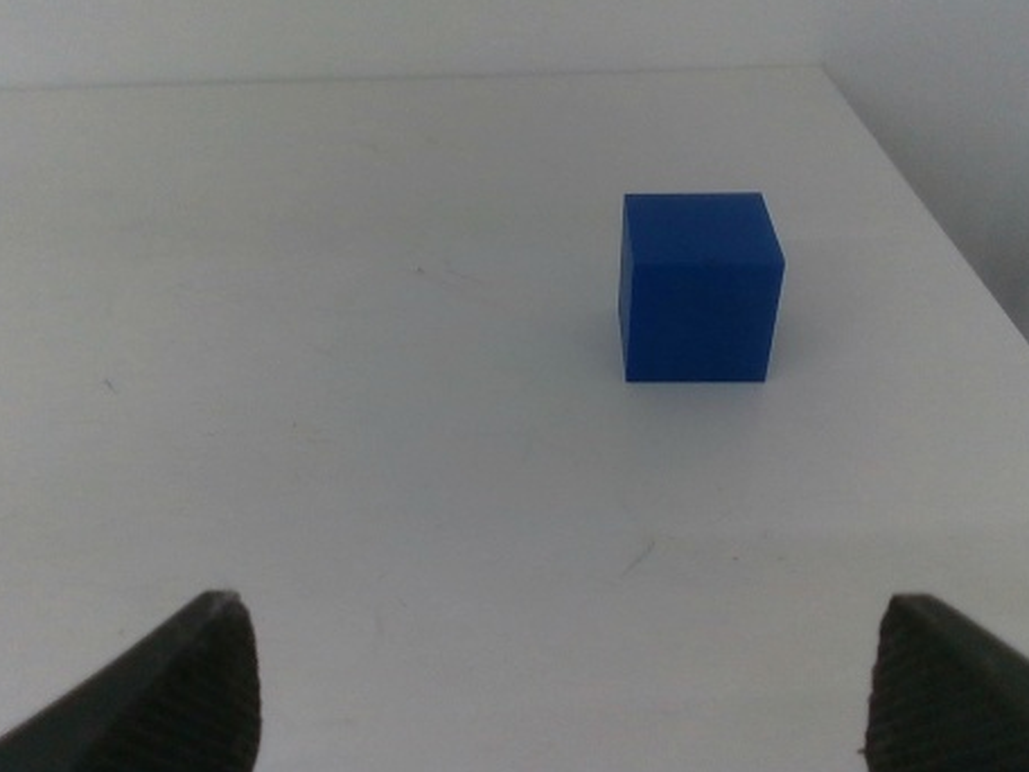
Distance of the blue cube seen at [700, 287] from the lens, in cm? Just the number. 34.6
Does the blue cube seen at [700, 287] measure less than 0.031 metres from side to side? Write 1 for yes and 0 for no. 0
